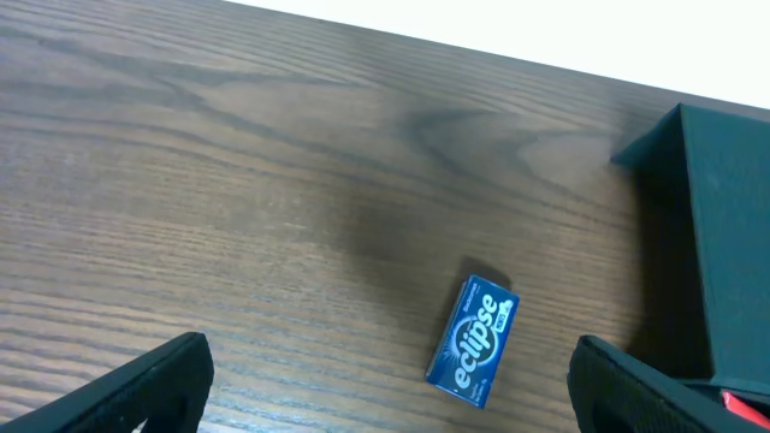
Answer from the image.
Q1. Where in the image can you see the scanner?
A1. I can't tell, because I don't see any scanner.

